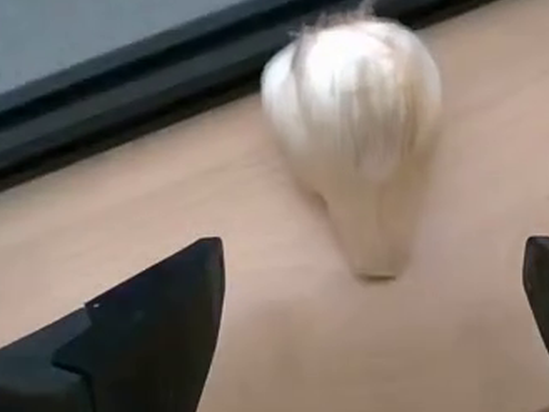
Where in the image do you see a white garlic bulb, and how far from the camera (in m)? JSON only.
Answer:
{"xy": [352, 105], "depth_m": 0.116}

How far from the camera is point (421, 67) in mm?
118

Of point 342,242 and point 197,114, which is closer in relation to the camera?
point 342,242

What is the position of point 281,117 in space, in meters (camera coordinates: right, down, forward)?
(0.002, -0.021, 0.126)

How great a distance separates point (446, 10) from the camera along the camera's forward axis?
161 mm

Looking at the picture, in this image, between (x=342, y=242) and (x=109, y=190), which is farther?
(x=109, y=190)

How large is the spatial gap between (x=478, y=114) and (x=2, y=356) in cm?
13.3

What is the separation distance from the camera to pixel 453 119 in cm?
15.4

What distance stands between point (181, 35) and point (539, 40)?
0.352ft

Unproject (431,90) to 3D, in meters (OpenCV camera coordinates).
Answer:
(0.036, -0.026, 0.120)

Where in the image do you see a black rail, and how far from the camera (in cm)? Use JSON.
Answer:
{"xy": [37, 120], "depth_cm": 15.8}

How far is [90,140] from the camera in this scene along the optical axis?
167 mm

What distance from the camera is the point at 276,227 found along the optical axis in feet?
0.506

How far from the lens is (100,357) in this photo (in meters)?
0.066

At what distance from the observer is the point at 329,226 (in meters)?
0.152

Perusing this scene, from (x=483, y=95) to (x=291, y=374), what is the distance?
0.096 meters

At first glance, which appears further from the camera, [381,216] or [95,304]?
[381,216]

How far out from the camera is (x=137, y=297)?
80 mm
